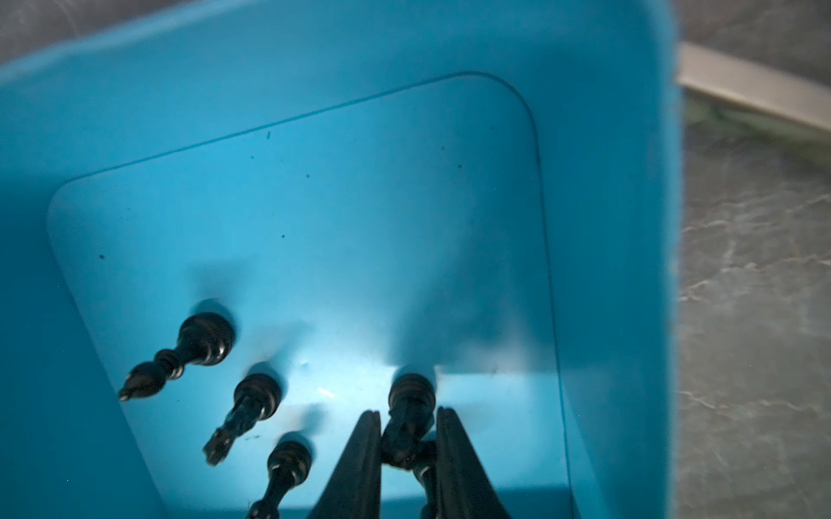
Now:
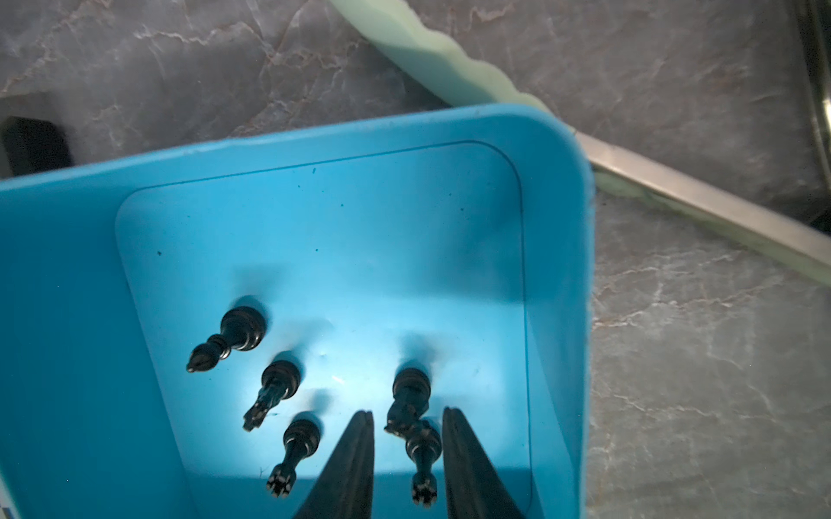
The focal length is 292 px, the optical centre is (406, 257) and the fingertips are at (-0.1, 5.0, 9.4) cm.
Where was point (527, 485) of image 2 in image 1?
[566, 507]
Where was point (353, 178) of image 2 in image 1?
[320, 140]
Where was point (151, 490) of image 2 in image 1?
out of view
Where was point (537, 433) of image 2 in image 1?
[575, 443]
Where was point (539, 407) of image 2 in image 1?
[575, 411]
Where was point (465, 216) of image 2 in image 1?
[464, 175]
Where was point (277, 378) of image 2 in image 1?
[249, 397]
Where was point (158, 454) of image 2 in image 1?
[127, 490]
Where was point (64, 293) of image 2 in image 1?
out of view
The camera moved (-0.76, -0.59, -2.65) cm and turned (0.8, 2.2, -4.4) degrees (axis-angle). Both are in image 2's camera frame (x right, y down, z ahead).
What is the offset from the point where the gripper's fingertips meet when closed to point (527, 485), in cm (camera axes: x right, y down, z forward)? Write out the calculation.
Same point in image 1: (566, 507)
Lens distortion: small
Without the rotation = (566, 507) rotated by (-0.8, -2.2, 4.4) degrees = (534, 520)
Disparity in y = 520 - 485 = 35 px
Pixels from centre = 520 - 257 = 263 px
Depth = (focal length * move down - pixels from centre * move ahead) / disparity = (292 * (-0.59) - 263 * (-2.65)) / 35 = (-172.28 - (-696.95)) / 35 = 524.67 / 35 = 15.0 cm
Right of the camera ≈ 6.3 cm
Down from the camera ≈ 11.0 cm
From the fingertips = (right, down, depth) - fingertips = (6.3, 11.0, 15.0) - (-0.1, 5.0, 9.4) = (6.4, 6.0, 5.6) cm
Would closing now pinch that exact spot? no
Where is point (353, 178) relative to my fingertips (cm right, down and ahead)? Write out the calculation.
Same point in image 1: (320, 140)
Lens distortion: small
Without the rotation = (320, 140) rotated by (-0.8, -2.2, 4.4) degrees = (317, 137)
Disparity in y = 137 - 178 = -41 px
Pixels from centre = 137 - 257 = -120 px
Depth = (focal length * move down - pixels from centre * move ahead) / disparity = (292 * (-0.59) - (-120) * (-2.65)) / (-41) = (-172.28 - 318) / (-41) = -490.28 / (-41) = 12.0 cm
Right of the camera ≈ -2.2 cm
Down from the camera ≈ -3.0 cm
From the fingertips = (right, down, depth) - fingertips = (-2.2, -3.0, 12.0) - (-0.1, 5.0, 9.4) = (-2.1, -8.0, 2.6) cm
Would closing now pinch that exact spot? no
